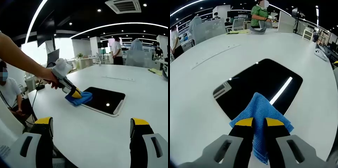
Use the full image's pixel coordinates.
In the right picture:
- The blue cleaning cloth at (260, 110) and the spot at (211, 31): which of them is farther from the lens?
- The spot at (211, 31) is farther.
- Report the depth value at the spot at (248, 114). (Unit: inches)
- Depth: 4.6 in.
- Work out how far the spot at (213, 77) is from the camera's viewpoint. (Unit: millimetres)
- Estimated at 214 mm.
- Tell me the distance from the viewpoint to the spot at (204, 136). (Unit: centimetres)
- 10.1 cm, roughly.
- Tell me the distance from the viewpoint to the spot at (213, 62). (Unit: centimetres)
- 27.3 cm.
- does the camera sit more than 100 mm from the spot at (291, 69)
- Yes
